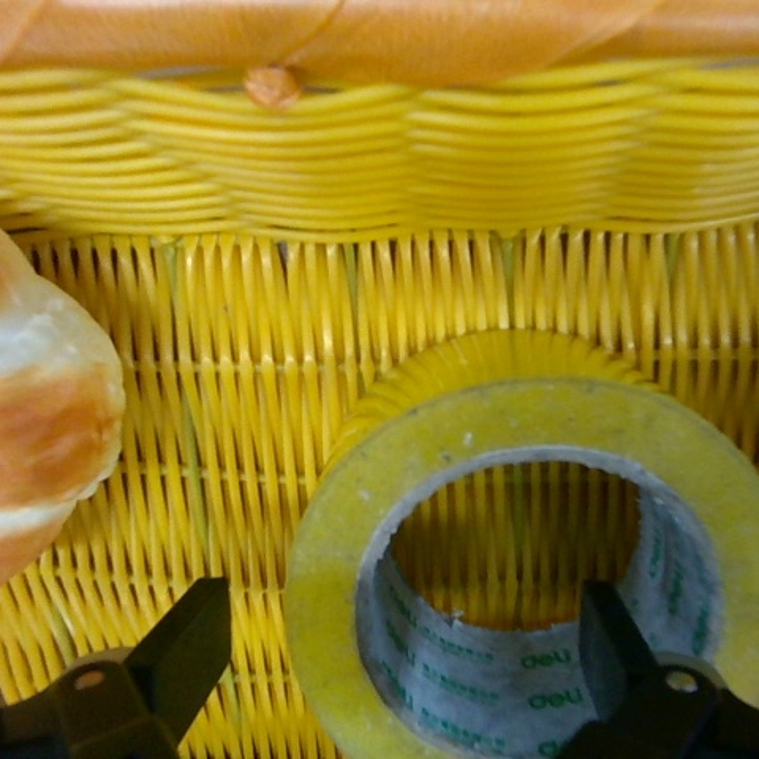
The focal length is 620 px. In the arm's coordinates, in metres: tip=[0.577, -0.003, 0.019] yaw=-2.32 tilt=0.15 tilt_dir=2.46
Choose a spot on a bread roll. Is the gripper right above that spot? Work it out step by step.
Bread roll: at (13, 411)
Where the gripper would land: (404, 617)
Error right in the image ≈ -0.075 m
Error up in the image ≈ 0.067 m
Image right, in the arm's axes = (cos(yaw), sin(yaw)) = (cos(-2.32), sin(-2.32)) = (-0.681, -0.732)
Image up, in the arm's axes = (-sin(yaw), cos(yaw)) = (0.732, -0.681)
Move = error right · image right + error up · image up = -0.075 · (-0.681, -0.732) + 0.067 · (0.732, -0.681) = (0.100, 0.009) m
Goal = tip + move = (0.577, -0.003) + (0.100, 0.009) = (0.677, 0.006) m
Length of the move = √(0.100² + 0.009²) = 0.100 m
Lined up (within 0.02 m)? 0.100 ≥ 0.02, so no
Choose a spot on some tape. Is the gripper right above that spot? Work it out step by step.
Tape: at (533, 421)
Where the gripper would land: (404, 617)
Error right in the image ≈ 0.029 m
Error up in the image ≈ 0.064 m
Image right, in the arm's axes = (cos(yaw), sin(yaw)) = (cos(-2.32), sin(-2.32)) = (-0.681, -0.732)
Image up, in the arm's axes = (-sin(yaw), cos(yaw)) = (0.732, -0.681)
Move = error right · image right + error up · image up = 0.029 · (-0.681, -0.732) + 0.064 · (0.732, -0.681) = (0.027, -0.065) m
Goal = tip + move = (0.577, -0.003) + (0.027, -0.065) = (0.604, -0.068) m
Length of the move = √(0.027² + (-0.065)²) = 0.070 m
Lined up (within 0.02 m)? 0.070 ≥ 0.02, so no
